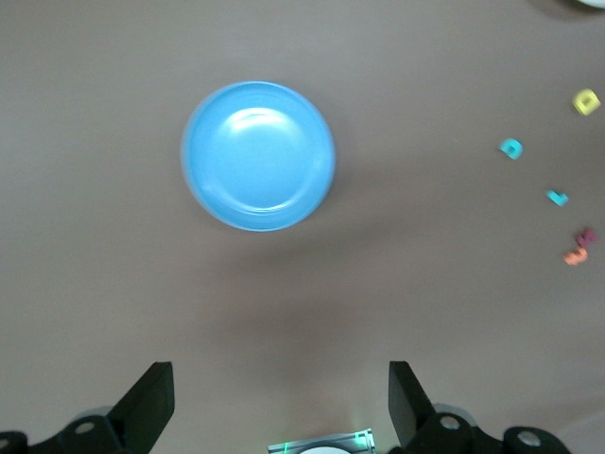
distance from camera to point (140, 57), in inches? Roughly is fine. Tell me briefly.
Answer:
About 18 inches from the camera.
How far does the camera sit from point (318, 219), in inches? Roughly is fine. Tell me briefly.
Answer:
It's about 21 inches away.
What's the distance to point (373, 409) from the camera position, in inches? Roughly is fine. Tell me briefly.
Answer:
About 25 inches.
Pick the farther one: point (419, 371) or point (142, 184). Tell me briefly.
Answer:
Probably point (419, 371).
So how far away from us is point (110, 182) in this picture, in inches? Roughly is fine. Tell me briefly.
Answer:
It's about 20 inches away.
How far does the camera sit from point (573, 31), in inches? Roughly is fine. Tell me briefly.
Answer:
Around 18 inches.
